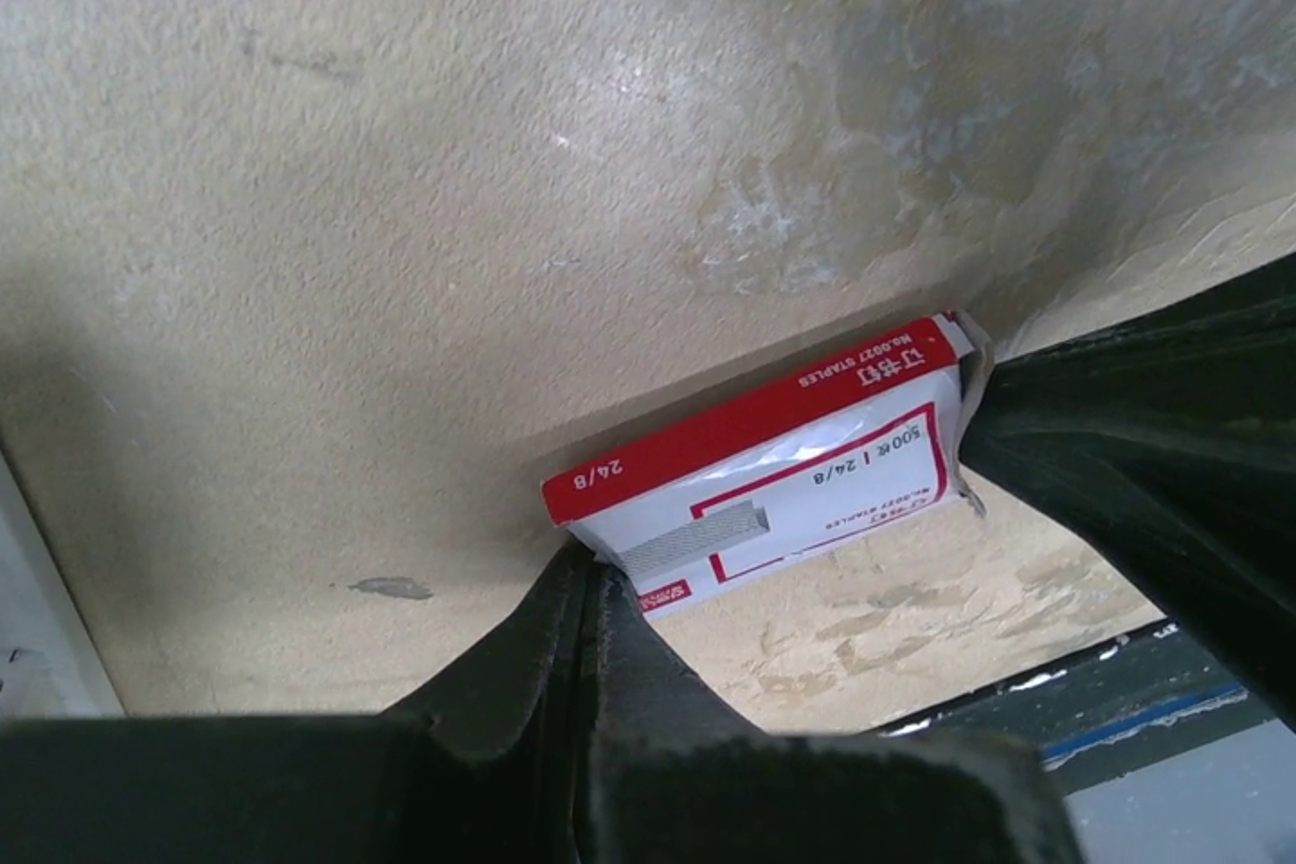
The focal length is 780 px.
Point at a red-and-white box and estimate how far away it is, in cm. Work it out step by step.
Pixel: (738, 494)
Edges: (597, 552), (979, 389)
Span in the image = √((979 - 597)² + (552 - 389)²) = 415 px
True span ≈ 6.7 cm
Distance from the camera = focal length × true span / span in the image = 780 × 6.7 / 415 = 12.6 cm
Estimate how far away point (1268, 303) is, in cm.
8.5
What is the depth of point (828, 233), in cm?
11.4
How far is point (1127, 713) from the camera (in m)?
0.27
